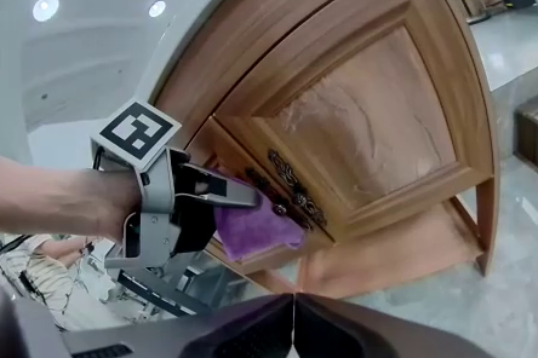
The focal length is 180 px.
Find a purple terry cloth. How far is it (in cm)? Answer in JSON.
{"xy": [247, 231], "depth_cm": 22.7}
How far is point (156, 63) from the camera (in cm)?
14.9
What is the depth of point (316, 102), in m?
0.187
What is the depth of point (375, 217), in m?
0.274
